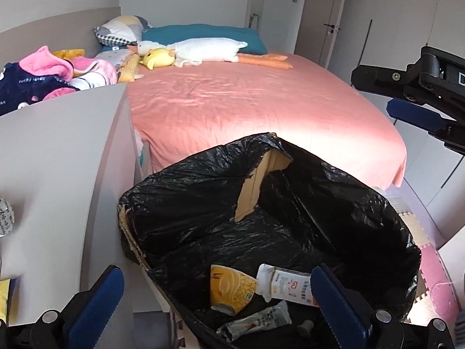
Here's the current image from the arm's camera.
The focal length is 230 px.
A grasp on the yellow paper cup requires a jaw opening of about 0.08 m.
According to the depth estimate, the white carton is 0.41 m from the camera.
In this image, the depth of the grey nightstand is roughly 0.21 m.
